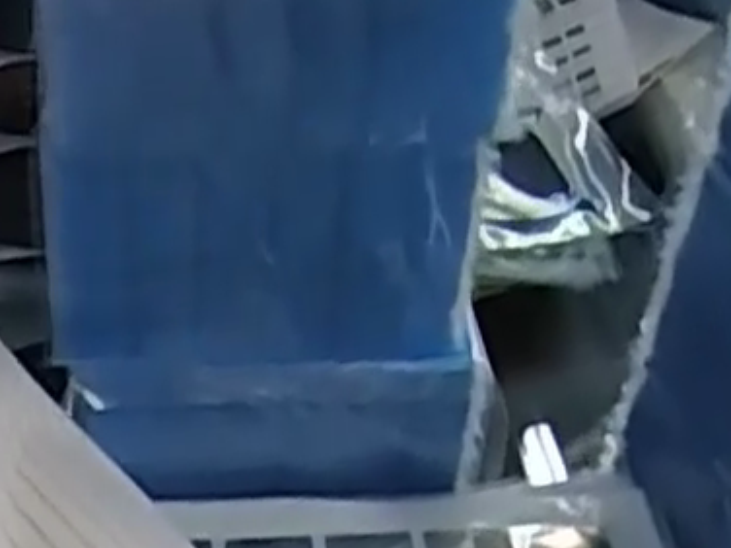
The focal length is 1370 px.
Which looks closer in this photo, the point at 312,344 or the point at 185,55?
the point at 185,55

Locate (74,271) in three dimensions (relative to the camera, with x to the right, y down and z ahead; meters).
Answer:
(-0.078, -0.001, 0.362)

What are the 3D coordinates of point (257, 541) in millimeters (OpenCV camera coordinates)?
(-31, 76, 394)

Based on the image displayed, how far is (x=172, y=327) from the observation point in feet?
1.256

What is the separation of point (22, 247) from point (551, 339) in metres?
0.208

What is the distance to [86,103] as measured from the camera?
1.090ft

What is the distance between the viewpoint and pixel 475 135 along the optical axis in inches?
13.85

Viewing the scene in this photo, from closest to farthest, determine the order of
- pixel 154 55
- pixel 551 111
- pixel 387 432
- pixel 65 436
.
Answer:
pixel 65 436 < pixel 154 55 < pixel 387 432 < pixel 551 111

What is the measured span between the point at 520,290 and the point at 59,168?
223 millimetres

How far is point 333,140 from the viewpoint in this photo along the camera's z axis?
354mm

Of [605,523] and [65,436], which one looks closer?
[65,436]

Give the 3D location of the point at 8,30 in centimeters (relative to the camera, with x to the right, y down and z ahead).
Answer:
(-15.6, -10.7, 58.5)

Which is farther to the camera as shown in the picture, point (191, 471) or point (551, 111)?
point (551, 111)

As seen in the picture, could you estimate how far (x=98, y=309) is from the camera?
14.63 inches

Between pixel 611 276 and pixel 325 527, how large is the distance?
17.4 cm

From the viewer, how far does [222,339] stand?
0.387 m

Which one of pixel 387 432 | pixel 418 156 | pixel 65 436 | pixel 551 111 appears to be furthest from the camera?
pixel 551 111

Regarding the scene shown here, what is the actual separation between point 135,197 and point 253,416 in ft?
0.263

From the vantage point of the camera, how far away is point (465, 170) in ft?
1.174

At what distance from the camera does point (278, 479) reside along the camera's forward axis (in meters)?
0.415

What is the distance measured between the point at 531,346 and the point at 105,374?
0.213m

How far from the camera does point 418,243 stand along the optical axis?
14.81 inches

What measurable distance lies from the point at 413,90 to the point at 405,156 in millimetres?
22
